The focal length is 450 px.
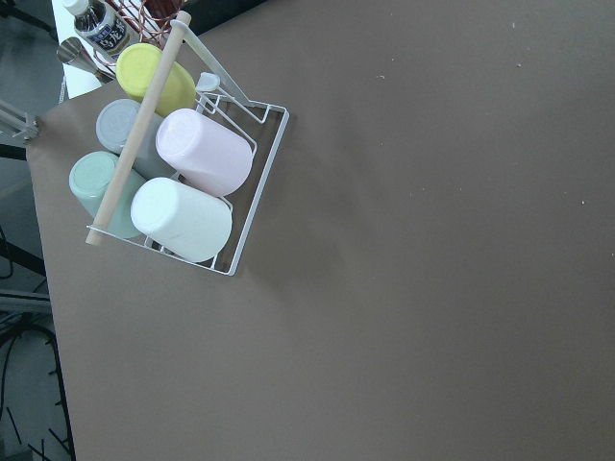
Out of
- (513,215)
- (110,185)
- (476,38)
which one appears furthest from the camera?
(476,38)

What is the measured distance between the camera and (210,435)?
0.528m

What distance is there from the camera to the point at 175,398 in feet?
1.804

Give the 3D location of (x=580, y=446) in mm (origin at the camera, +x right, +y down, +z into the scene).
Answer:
(263, 206, 429)

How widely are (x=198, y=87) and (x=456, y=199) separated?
12.04 inches

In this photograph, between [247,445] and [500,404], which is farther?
[247,445]

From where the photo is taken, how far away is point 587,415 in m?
0.433

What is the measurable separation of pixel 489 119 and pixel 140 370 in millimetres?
527

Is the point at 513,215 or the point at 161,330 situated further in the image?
the point at 161,330

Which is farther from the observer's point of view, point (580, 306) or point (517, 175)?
point (517, 175)

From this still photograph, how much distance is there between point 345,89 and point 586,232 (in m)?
0.326

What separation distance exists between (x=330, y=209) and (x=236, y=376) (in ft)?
0.756

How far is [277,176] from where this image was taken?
57.8 cm

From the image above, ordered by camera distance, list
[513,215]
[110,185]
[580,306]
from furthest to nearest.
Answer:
1. [513,215]
2. [580,306]
3. [110,185]

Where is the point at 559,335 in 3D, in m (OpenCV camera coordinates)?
(0.256, 0.104, 0.454)

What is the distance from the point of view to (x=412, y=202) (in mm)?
524

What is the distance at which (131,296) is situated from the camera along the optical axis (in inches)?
23.52

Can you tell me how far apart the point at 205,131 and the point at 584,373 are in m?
0.443

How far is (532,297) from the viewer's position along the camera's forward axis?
18.43 inches

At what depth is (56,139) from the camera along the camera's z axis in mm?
692

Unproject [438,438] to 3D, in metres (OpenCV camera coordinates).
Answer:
(0.136, 0.213, 0.463)

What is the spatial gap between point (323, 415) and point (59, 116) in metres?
0.598

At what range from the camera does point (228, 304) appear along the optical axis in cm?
55.8
